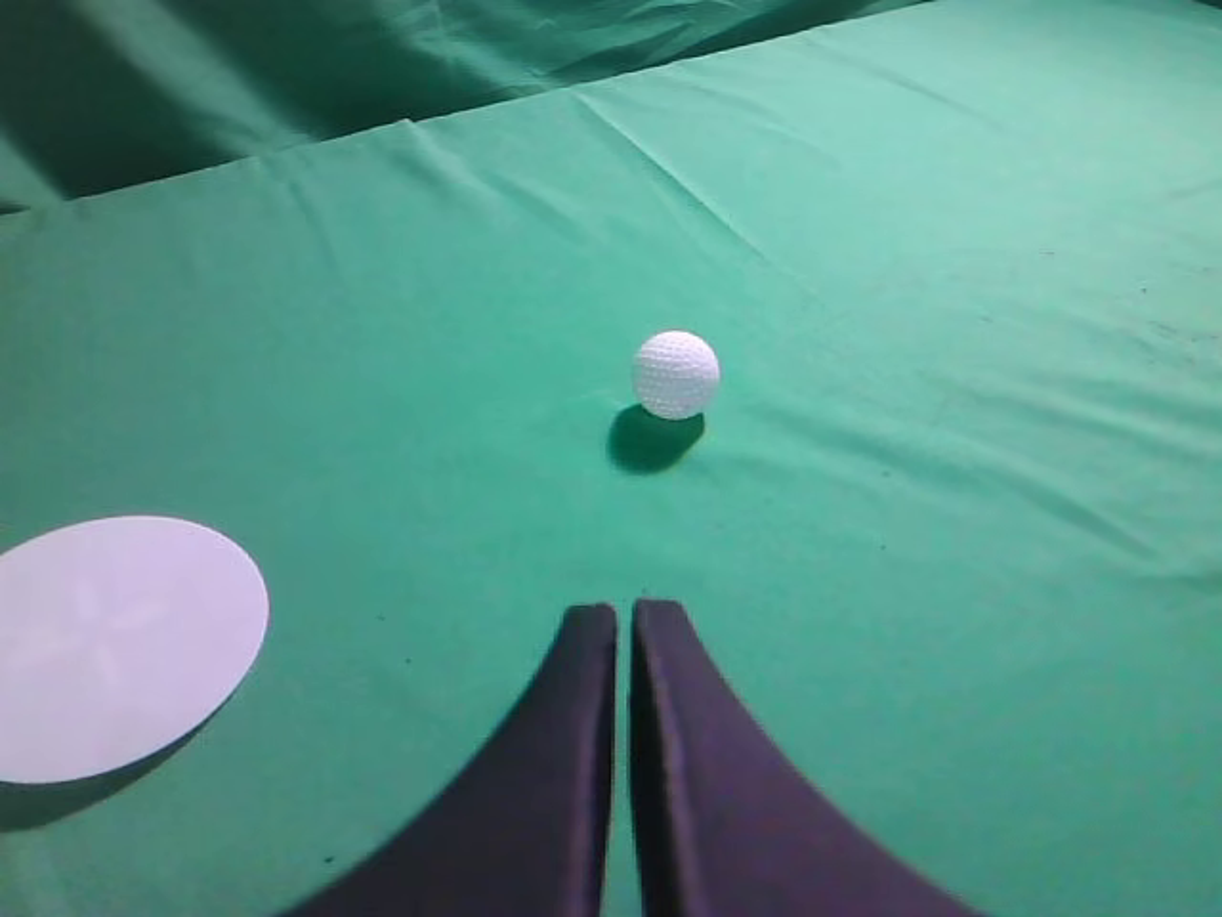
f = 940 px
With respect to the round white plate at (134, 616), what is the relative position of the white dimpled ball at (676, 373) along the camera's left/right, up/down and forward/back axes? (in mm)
right: 209; up: 95; forward: 53
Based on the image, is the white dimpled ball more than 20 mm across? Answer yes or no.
yes
